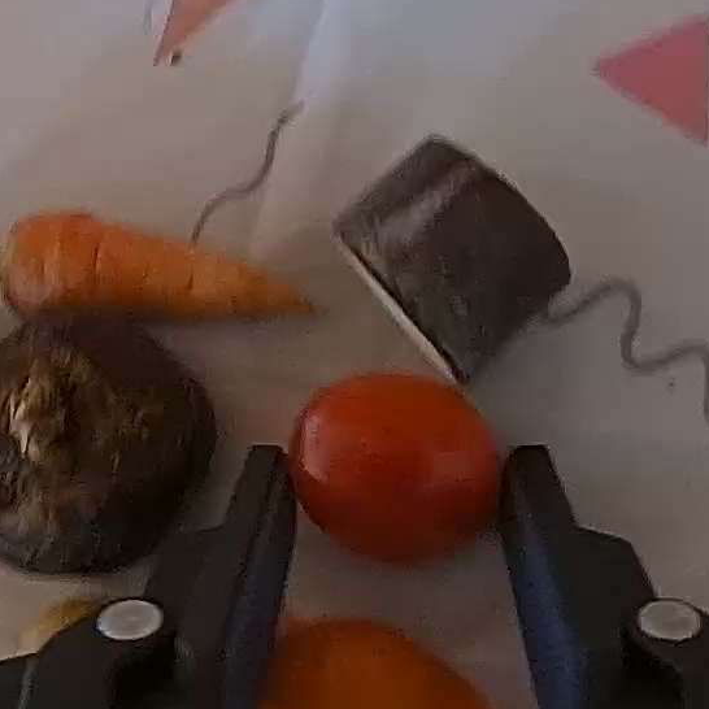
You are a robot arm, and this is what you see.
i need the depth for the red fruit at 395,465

The distance from the camera to the red fruit at 395,465 is 108mm.

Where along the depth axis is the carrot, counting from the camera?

The image puts the carrot at a depth of 133mm.

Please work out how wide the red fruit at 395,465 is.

The width across the red fruit at 395,465 works out to 30mm.

